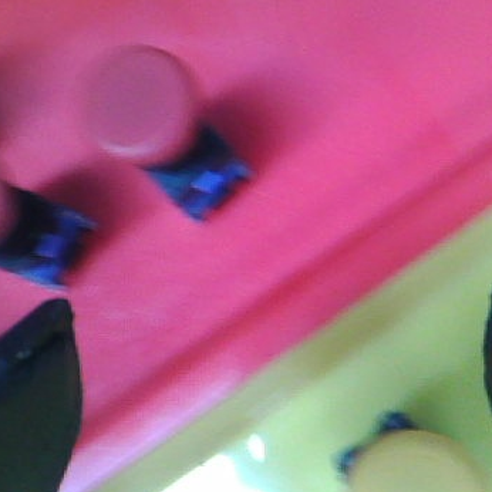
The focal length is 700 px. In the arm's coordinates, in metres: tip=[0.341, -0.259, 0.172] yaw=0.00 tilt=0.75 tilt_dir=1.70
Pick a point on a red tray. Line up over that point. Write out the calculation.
Red tray: at (408, 13)
Where the gripper would land: (343, 398)
Offset right in the picture ~ 0.036 m
Offset up in the picture ~ 0.151 m
Picture right, in the arm's axes = (cos(yaw), sin(yaw)) = (cos(0.00), sin(0.00)) = (1.000, 0.000)
Picture up, in the arm's axes = (-sin(yaw), cos(yaw)) = (0.000, 1.000)
Move = offset right * picture right + offset up * picture up = 0.036 * (1.000, 0.000) + 0.151 * (0.000, 1.000) = (0.036, 0.151) m
New position = tip + move = (0.341, -0.259) + (0.036, 0.151) = (0.377, -0.108) m
Length of the move = sqrt(0.036**2 + 0.151**2) = 0.155 m
Lined up before the move (within 0.02 m)? 0.155 >= 0.02, so no
